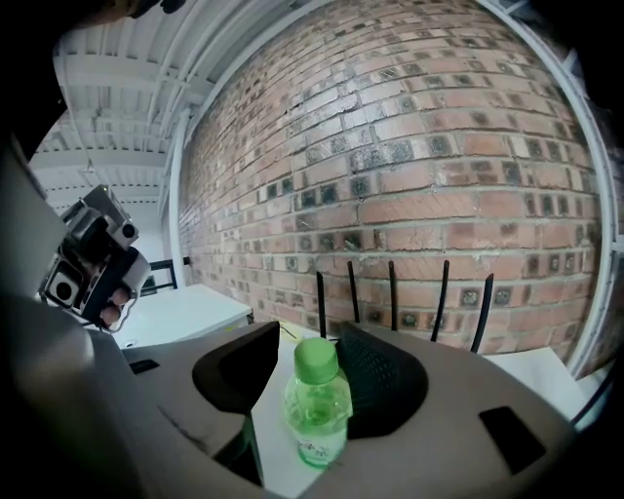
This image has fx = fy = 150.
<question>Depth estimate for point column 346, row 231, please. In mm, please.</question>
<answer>359 millimeters.</answer>
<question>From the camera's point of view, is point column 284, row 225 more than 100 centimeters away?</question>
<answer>No.</answer>
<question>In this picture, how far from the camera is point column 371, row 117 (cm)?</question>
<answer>27.7 centimeters.</answer>
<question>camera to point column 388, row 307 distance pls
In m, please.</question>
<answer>0.317 meters.</answer>
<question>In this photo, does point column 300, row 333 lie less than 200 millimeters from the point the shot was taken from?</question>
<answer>No.</answer>
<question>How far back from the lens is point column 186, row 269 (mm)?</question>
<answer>1412 millimeters.</answer>
